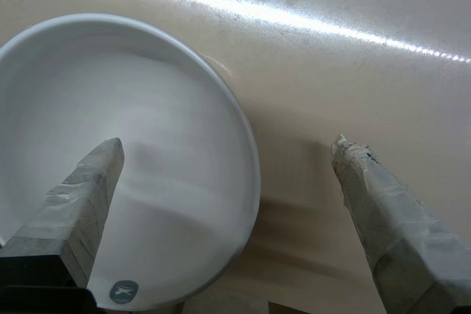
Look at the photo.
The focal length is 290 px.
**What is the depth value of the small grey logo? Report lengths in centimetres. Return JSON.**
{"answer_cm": 12.8}

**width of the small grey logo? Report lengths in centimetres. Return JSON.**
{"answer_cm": 1.1}

